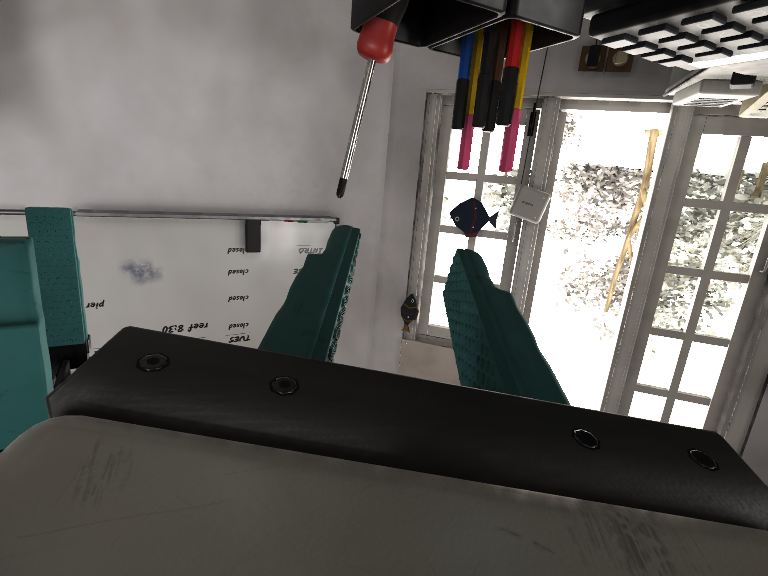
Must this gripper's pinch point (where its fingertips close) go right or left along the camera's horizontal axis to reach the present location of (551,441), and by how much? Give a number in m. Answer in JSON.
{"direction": "right", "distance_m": 0.019}

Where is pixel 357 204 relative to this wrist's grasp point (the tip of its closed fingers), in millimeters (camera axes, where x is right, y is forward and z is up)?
(-123, 1661, 350)

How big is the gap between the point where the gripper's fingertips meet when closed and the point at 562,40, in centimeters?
22.8

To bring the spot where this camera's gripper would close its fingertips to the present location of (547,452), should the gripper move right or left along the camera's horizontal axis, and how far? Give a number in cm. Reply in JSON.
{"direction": "right", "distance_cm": 1.7}

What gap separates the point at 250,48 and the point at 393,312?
1.197m

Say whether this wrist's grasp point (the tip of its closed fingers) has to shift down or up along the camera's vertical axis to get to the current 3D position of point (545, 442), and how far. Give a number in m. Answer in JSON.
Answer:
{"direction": "down", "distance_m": 0.035}

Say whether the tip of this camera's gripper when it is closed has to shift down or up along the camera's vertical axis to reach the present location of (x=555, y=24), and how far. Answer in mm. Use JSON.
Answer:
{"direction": "up", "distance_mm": 158}

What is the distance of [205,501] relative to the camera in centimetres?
4.8

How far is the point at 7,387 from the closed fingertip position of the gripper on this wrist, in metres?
0.186

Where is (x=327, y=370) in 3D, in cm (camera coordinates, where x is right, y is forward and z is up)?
(-1.0, 7.4, -1.4)

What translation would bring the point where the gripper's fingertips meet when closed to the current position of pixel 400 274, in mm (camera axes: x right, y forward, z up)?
(67, 1767, 51)

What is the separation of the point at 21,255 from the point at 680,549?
23.8cm

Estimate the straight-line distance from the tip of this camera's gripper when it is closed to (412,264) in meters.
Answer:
1.761

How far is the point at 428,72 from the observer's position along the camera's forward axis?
67.74 inches

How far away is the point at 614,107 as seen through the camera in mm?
1591

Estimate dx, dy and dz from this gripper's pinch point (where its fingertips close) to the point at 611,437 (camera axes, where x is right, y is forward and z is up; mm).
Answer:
(30, -113, -36)

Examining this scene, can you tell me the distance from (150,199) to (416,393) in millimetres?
1655

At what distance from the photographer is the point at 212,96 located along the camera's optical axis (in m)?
1.481

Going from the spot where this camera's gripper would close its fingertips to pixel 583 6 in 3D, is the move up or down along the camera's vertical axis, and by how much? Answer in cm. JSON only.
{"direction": "up", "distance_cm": 17.3}

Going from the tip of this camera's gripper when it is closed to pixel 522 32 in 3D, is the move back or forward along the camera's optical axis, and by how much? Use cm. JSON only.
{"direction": "forward", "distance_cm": 9.3}
